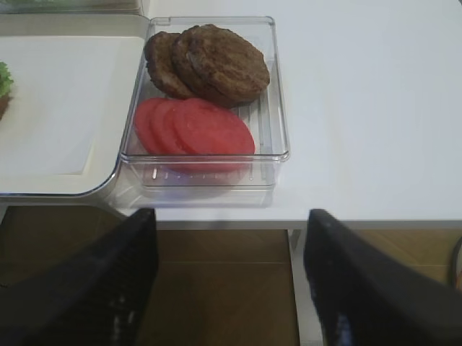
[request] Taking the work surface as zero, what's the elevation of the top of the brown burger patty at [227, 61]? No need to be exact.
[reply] 64mm
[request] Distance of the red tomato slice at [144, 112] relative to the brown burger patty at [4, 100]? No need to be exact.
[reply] 165mm
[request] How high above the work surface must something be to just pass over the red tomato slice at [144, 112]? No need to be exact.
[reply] 48mm
